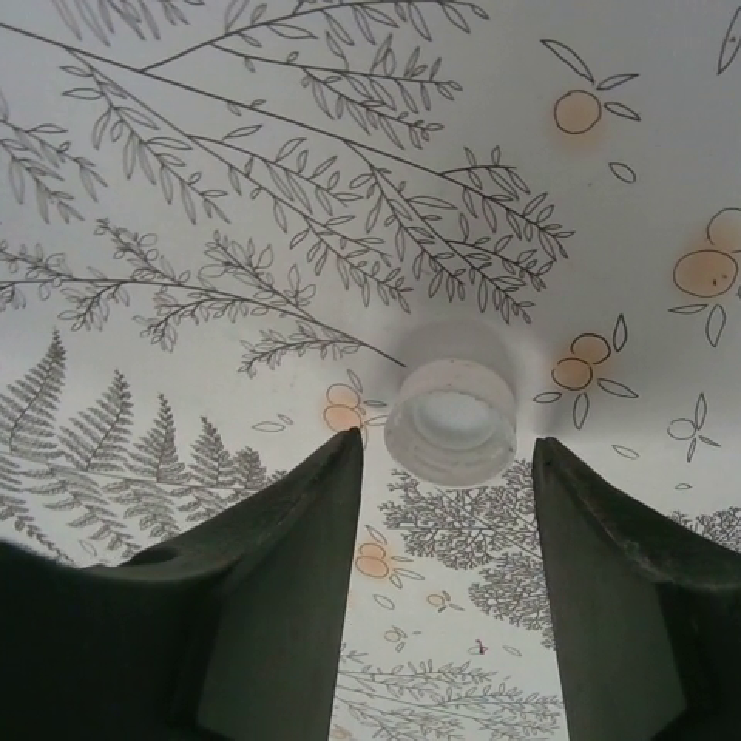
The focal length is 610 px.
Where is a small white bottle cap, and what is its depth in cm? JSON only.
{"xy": [453, 420], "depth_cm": 15.5}
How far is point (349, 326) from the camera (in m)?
0.146
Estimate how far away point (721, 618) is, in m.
0.047
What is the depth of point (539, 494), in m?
0.136
